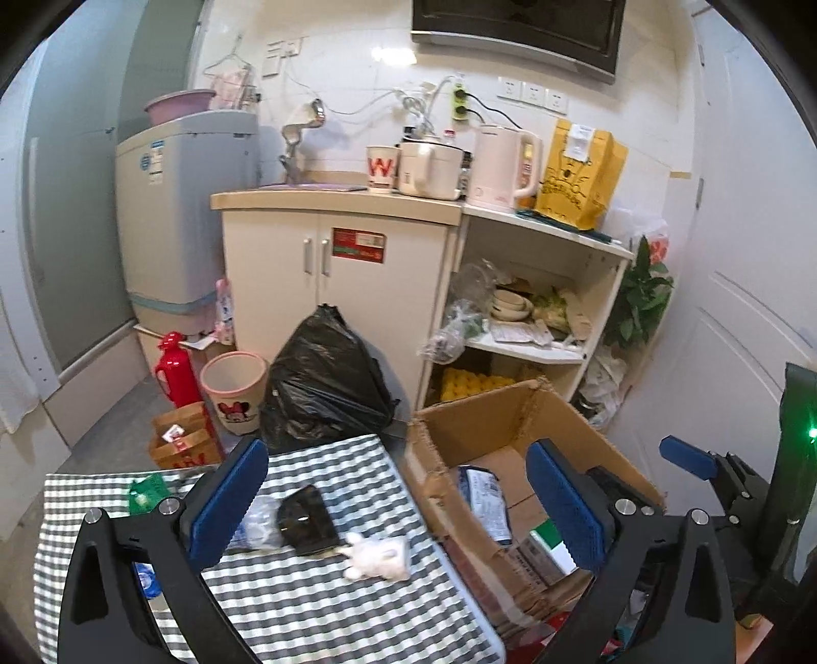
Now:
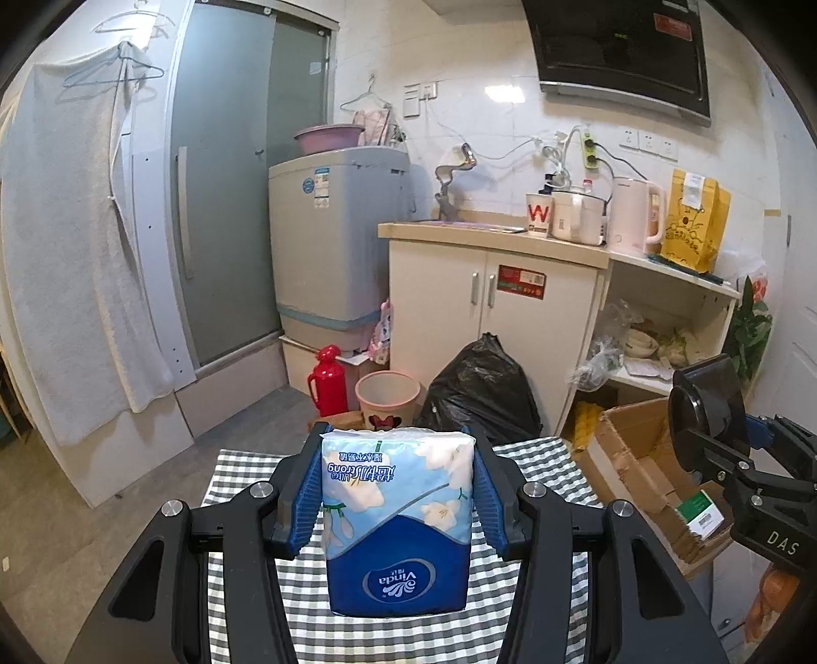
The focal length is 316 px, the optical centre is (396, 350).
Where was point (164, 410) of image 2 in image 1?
[38, 425]
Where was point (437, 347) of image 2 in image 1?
[278, 323]
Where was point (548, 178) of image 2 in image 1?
[407, 131]
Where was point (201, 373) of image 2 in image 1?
[64, 377]
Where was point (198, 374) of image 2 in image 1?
[62, 379]
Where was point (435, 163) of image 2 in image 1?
[283, 123]
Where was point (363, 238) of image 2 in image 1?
[198, 212]
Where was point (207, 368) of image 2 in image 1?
[68, 371]
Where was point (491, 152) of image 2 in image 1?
[346, 107]
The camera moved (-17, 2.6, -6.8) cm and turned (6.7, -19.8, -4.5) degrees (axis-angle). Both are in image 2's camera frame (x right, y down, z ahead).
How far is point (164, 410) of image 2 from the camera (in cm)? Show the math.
Match in image 1: (38, 425)
Lens distortion: too large to triangulate
Depth by eye ≈ 97.0 cm
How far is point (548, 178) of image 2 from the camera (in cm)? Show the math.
Match in image 1: (407, 131)
Lens distortion: too large to triangulate
Depth by eye ≈ 95.9 cm
